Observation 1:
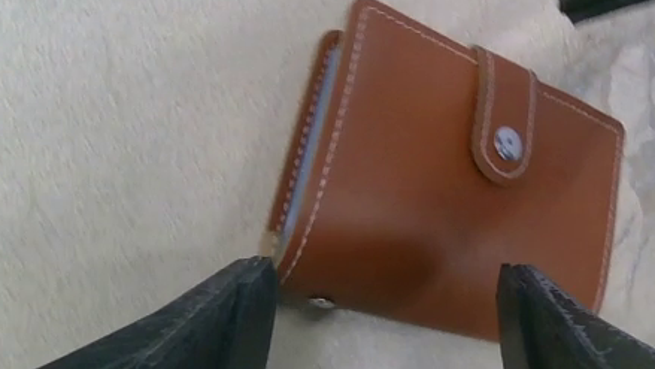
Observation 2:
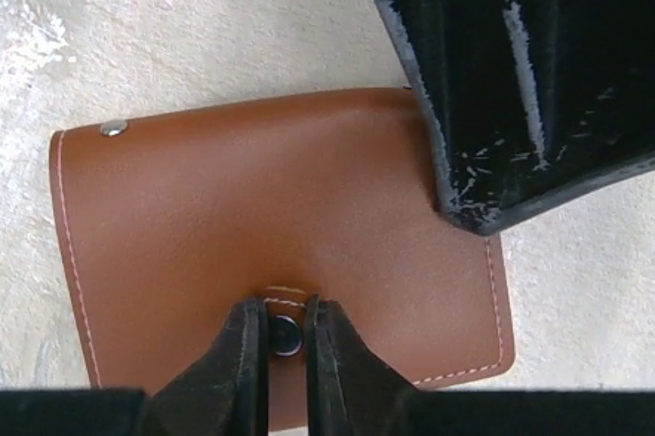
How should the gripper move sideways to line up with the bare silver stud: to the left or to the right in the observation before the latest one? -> right
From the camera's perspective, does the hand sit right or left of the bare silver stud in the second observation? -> right
